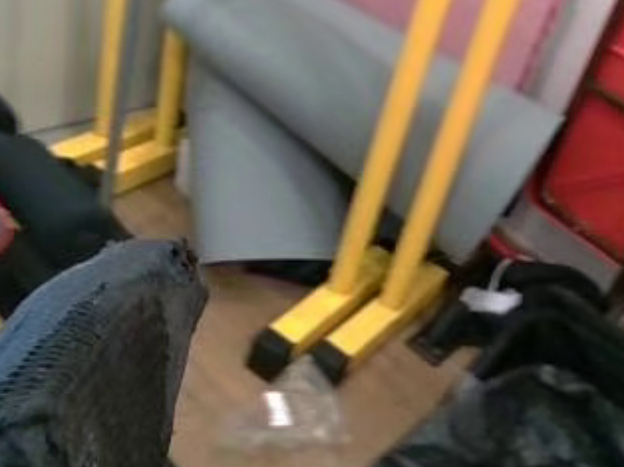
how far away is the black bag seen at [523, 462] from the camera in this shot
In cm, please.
Depth: 90.5 cm.
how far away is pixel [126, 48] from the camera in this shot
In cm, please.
Depth: 108.9 cm.
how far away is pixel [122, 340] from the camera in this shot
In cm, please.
Depth: 8.0 cm.
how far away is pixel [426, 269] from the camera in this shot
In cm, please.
Depth: 130.1 cm.
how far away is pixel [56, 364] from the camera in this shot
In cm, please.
Depth: 7.1 cm.
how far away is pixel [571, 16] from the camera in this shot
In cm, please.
Depth: 117.9 cm.
